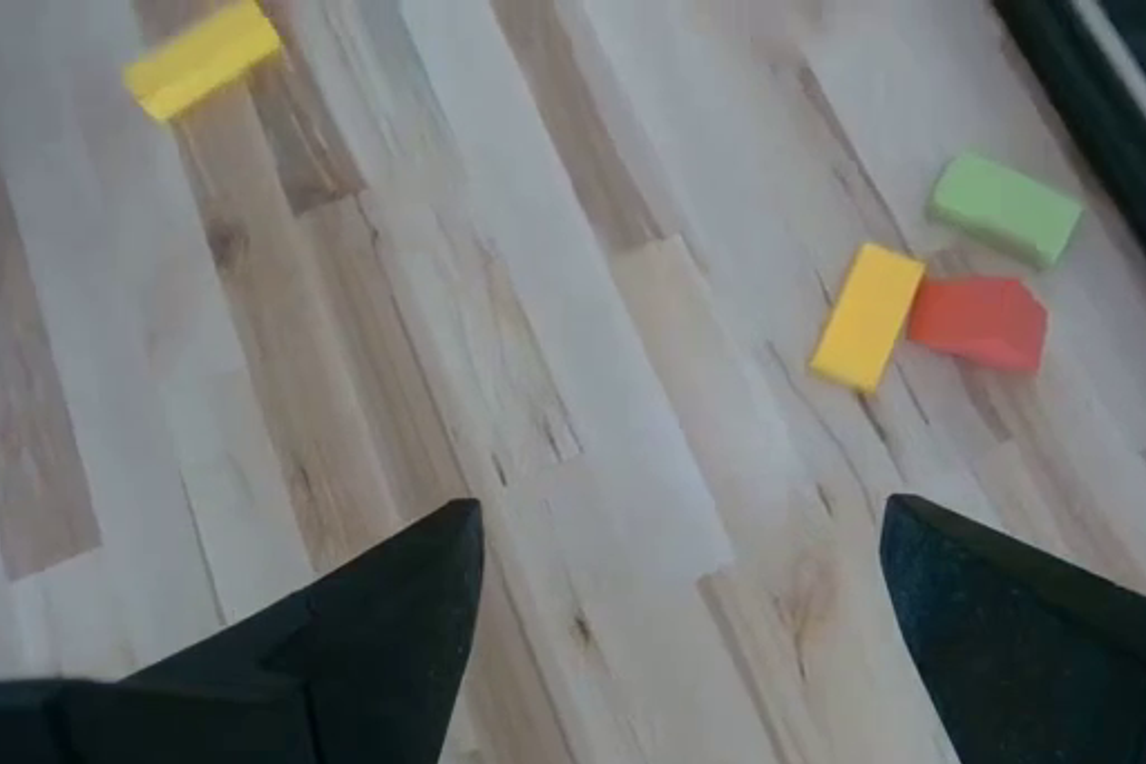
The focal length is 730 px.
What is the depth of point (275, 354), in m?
0.341
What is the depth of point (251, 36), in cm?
36.3
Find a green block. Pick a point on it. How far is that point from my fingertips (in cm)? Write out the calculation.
Where the fingertips would meet: pixel (685, 534), depth ~ 10.9 cm
Green block: pixel (1008, 206), depth ~ 32.1 cm
Forward = object depth - fingertip depth = 32.1 - 10.9 = 21.2 cm
Right of the fingertips ~ 16.5 cm
Down from the fingertips ~ -10.9 cm
Straight-line distance = sqrt(forward**2 + right**2 + down**2) = sqrt(21.2**2 + 16.5**2 + (-10.9)**2) = 29.0 cm
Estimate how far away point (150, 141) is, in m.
0.367
